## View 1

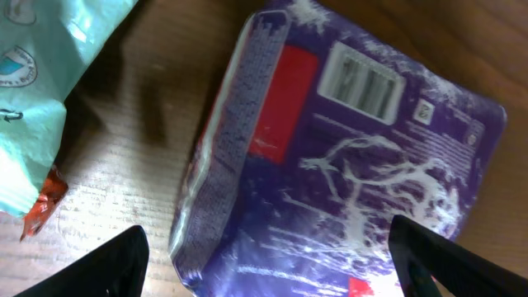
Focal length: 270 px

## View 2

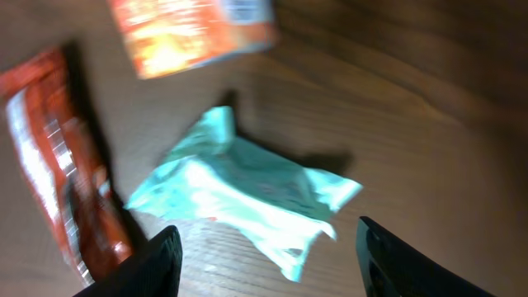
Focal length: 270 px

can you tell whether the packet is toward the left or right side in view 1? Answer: Right
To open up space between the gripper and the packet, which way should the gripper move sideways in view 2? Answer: Right
